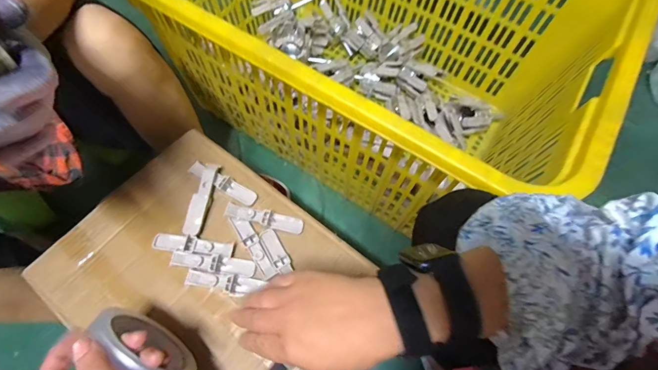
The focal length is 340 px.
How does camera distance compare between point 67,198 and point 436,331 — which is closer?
point 436,331

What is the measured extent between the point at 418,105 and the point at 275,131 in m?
0.370

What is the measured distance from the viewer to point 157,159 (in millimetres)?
469

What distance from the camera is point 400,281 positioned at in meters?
0.260

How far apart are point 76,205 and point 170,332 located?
53.7 centimetres

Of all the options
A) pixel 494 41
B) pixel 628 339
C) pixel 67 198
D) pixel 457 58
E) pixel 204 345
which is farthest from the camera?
pixel 457 58

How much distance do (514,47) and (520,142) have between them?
0.939 feet

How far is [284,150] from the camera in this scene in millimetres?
769

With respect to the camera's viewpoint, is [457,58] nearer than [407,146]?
No

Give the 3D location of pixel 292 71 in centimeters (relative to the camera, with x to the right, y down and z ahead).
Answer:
(-4.8, -14.8, 43.7)

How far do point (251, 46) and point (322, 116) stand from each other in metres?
0.151

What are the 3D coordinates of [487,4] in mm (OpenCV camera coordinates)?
(361, -413, 780)

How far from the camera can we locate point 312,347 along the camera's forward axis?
0.258 meters

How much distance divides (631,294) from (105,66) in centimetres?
56.1

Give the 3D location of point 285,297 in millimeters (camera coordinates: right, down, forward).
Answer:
(-38, 97, 289)

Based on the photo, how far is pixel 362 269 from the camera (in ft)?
1.366

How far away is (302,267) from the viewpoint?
0.406 meters

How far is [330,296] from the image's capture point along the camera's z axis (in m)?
0.266

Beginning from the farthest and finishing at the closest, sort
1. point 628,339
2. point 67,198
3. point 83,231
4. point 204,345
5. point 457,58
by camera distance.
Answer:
point 457,58 → point 67,198 → point 83,231 → point 204,345 → point 628,339

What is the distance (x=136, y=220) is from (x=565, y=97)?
713mm

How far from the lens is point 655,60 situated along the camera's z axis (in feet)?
3.274

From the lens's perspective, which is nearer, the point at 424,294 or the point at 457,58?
the point at 424,294

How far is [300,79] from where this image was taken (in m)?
0.434
